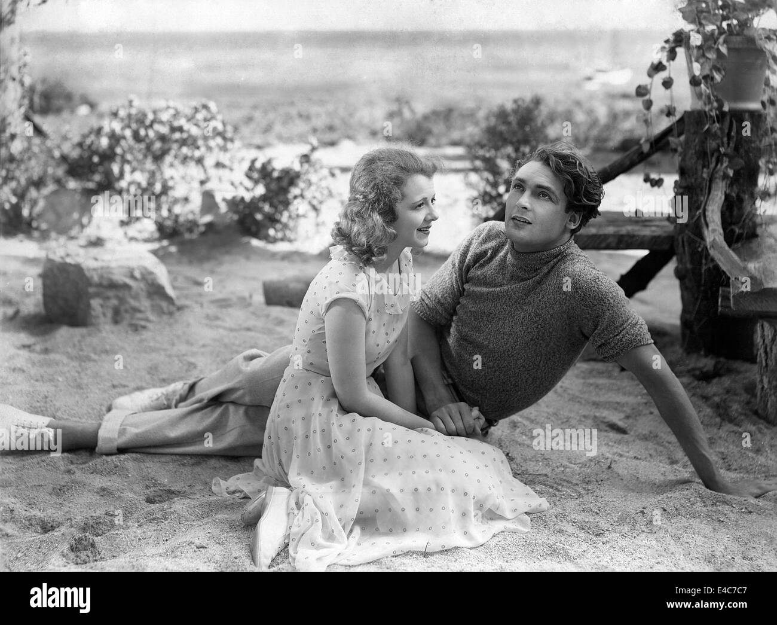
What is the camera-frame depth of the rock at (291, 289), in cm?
415.6
